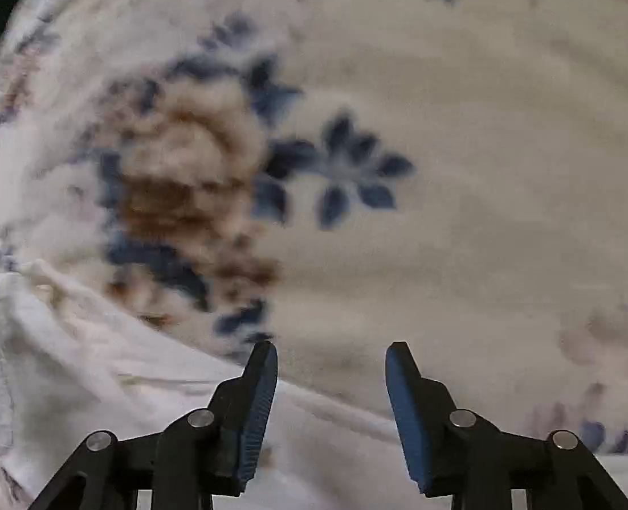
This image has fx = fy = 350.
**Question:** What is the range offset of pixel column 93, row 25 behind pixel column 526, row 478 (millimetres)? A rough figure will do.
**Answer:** 194 mm

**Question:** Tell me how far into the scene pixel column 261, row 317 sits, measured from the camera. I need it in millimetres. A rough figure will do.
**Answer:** 198 mm

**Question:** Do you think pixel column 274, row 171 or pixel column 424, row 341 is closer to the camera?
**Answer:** pixel column 424, row 341

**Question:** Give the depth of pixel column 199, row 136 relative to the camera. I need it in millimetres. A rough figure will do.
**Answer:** 209 mm

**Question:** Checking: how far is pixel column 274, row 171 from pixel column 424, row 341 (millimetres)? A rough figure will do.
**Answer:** 126 mm

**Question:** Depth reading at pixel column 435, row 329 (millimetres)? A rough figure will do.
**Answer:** 170 mm

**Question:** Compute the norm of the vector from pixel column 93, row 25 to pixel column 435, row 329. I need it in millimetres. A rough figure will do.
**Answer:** 412 mm

